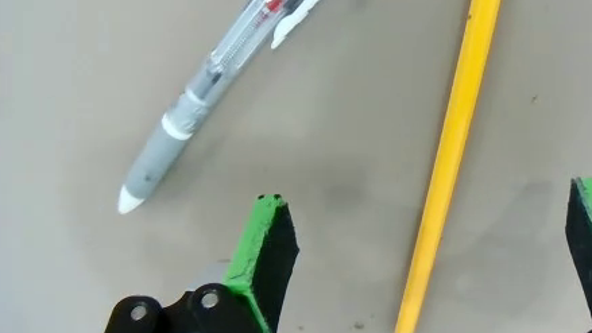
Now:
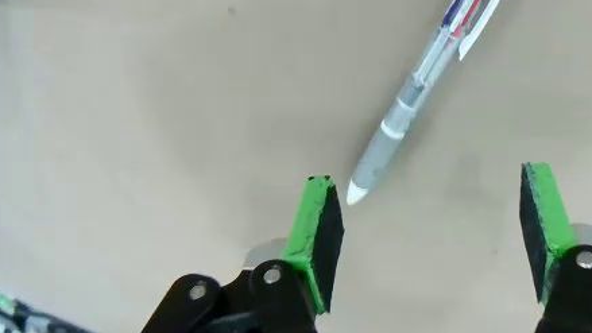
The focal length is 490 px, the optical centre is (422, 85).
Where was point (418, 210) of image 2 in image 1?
[207, 250]
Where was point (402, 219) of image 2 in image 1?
[187, 255]
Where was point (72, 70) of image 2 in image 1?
out of view
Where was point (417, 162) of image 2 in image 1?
[208, 184]
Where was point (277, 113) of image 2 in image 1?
[58, 70]
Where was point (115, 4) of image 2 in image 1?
out of view
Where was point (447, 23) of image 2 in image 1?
out of view
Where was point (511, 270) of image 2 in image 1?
out of view
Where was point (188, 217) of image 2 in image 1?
out of view
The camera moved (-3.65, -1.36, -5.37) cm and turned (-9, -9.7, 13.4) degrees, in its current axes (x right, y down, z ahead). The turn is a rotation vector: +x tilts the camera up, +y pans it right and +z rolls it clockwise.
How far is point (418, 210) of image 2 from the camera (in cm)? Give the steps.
Same point in image 1: (207, 250)
Lens distortion: too large to triangulate
Estimated depth ≈ 23.9 cm
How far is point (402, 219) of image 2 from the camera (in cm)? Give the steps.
Same point in image 1: (187, 255)
Lens distortion: too large to triangulate
Estimated depth ≈ 24.3 cm
